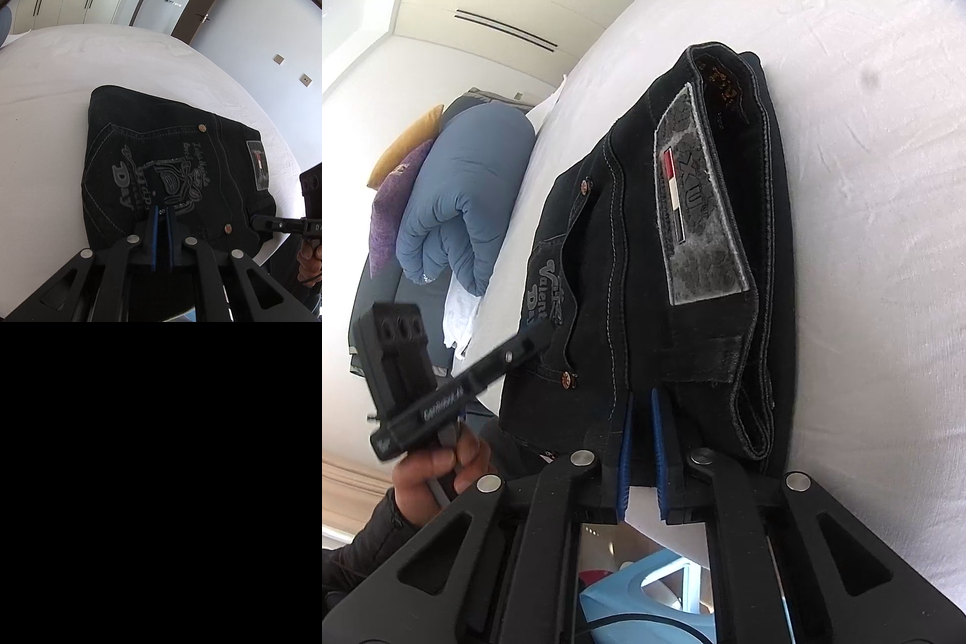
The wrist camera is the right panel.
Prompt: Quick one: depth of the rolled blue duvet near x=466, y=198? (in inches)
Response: About 28.0 in.

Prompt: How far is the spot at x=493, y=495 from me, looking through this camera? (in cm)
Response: Looks like 6.2 cm.

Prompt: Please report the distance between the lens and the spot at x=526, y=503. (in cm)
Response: 6.5 cm.

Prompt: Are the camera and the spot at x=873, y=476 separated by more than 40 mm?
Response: yes

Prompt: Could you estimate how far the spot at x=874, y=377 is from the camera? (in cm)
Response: Depth: 7.4 cm.

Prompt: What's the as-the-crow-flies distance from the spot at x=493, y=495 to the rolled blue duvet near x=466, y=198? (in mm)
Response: About 894 mm apart.

